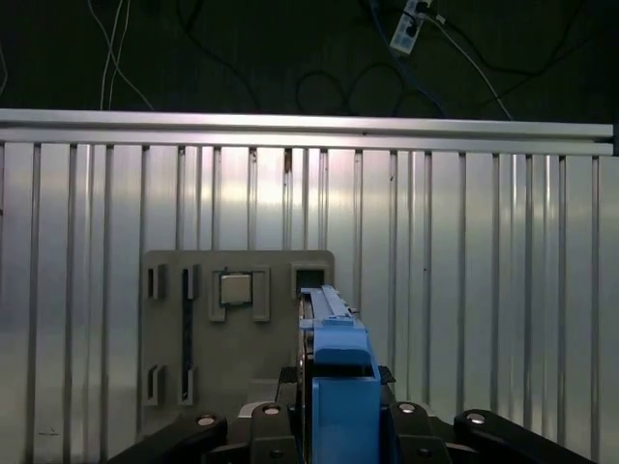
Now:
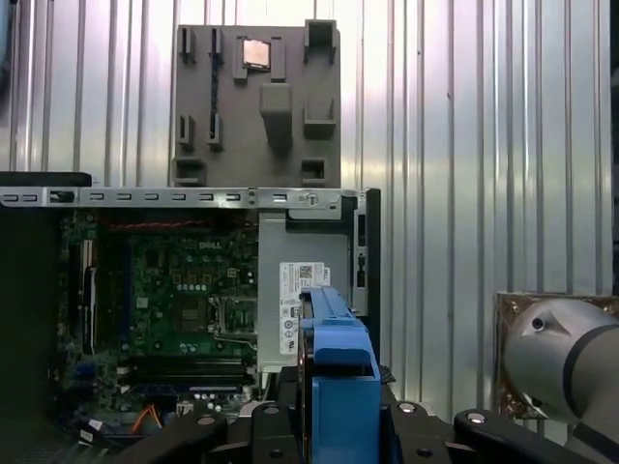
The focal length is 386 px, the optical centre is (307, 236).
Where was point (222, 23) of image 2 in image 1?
[196, 245]
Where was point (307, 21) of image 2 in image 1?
[293, 268]
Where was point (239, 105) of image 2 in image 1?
[217, 348]
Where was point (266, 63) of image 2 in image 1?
[247, 297]
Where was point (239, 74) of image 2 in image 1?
[216, 316]
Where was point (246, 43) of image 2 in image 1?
[223, 278]
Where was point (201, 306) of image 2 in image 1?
out of view
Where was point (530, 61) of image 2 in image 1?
[552, 277]
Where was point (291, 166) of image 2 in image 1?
hidden
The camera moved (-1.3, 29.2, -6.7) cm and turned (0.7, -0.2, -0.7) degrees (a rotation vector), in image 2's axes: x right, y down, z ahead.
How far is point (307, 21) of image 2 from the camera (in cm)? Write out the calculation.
Same point in image 1: (293, 268)
Lens distortion: small
With the camera's turn undone = (293, 268) rotated by (-0.7, 0.2, 0.7) degrees = (294, 273)
Shift in y = 273 − 21 = 252 px
Pixels from centre = 273 − 236 = 37 px
Depth = (focal length × move down − pixels from centre × move ahead) / shift = (386 × 29.2 − 37 × (-6.7)) / 252 = (11271.2 − (-247.9)) / 252 = 11519.1 / 252 = 45.7 cm
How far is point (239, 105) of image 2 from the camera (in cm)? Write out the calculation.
Same point in image 1: (217, 348)
Lens distortion: small
With the camera's turn undone = (217, 348) rotated by (-0.7, 0.2, 0.7) degrees = (217, 352)
Shift in y = 352 − 105 = 247 px
Pixels from centre = 352 − 236 = 116 px
Depth = (focal length × move down − pixels from centre × move ahead) / shift = (386 × 29.2 − 116 × (-6.7)) / 247 = (11271.2 − (-777.2)) / 247 = 12048.4 / 247 = 48.8 cm
